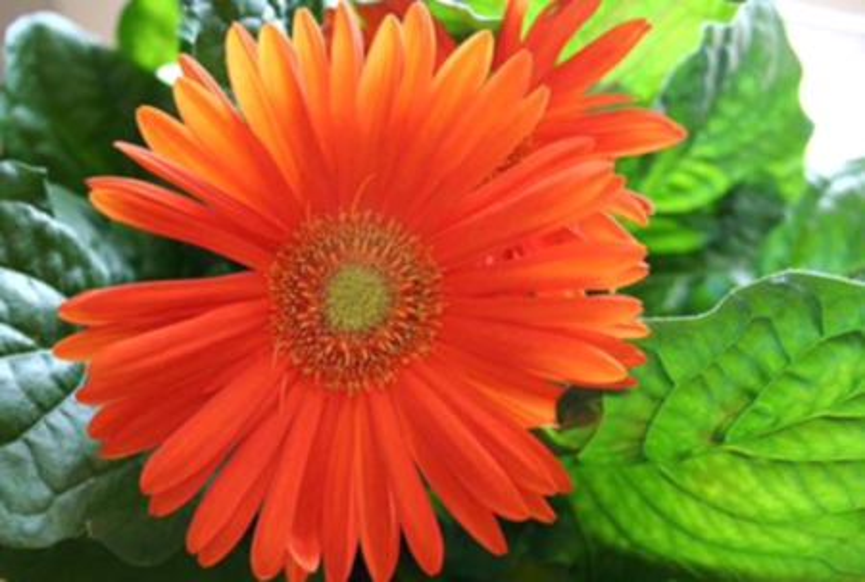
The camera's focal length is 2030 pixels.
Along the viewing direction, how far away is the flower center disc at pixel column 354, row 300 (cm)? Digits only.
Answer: 34.4
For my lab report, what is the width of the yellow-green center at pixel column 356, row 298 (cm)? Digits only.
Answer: 1.2
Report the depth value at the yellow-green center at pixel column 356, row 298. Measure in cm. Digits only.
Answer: 34.5
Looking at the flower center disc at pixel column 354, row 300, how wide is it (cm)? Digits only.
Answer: 3.0
